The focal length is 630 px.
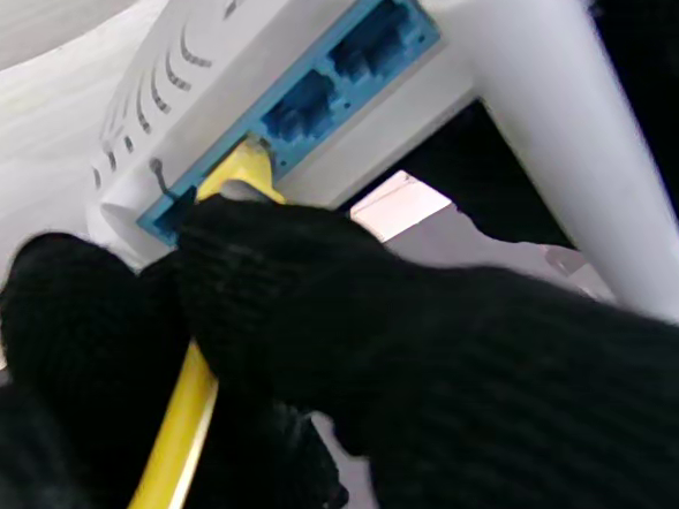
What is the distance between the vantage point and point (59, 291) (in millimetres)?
97

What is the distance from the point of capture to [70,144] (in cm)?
24.6

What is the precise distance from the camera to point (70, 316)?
97mm

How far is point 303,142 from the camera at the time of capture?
13.3 cm

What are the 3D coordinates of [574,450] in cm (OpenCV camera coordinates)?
(2.0, 1.7, 5.8)

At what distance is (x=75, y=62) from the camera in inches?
7.94

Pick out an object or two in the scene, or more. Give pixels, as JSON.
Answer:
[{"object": "white router", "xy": [238, 65]}]

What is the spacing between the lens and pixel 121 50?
0.702 ft

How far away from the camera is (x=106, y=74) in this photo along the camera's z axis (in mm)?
221

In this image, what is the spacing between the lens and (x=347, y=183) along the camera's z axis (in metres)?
0.140
